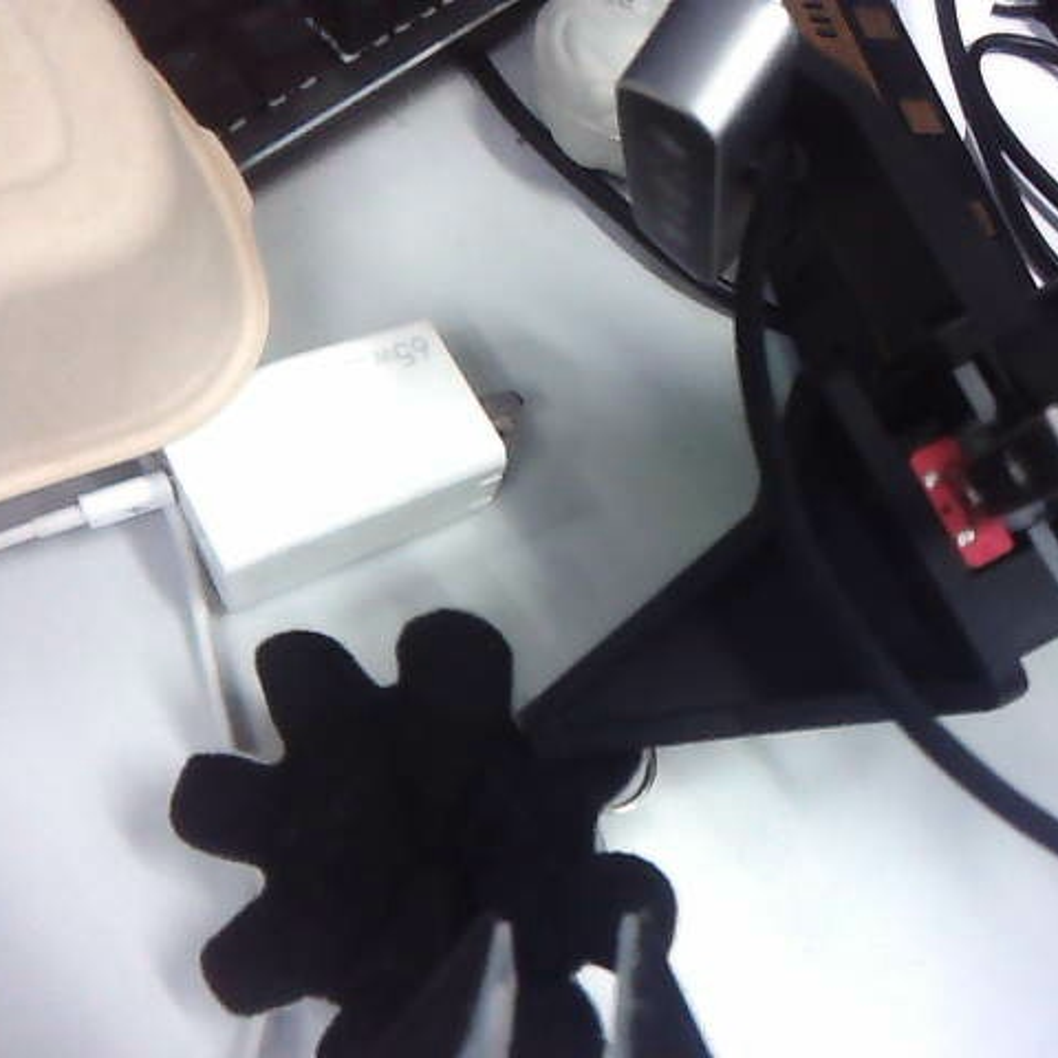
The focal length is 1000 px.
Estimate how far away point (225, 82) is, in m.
0.242
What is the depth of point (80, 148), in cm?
16.9
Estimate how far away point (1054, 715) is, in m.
0.294
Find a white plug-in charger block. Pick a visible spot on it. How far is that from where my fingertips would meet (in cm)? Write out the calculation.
Where the fingertips would meet: at (564, 932), depth: about 9.5 cm
White plug-in charger block: at (362, 441), depth: about 22.2 cm
Ahead = object depth - fingertip depth = 22.2 - 9.5 = 12.7 cm
Right of the fingertips: about -5.7 cm
Down from the fingertips: about -5.8 cm
Distance = sqrt(ahead^2 + right^2 + down^2) = sqrt(12.7^2 + (-5.7)^2 + (-5.8)^2) = 15.1 cm
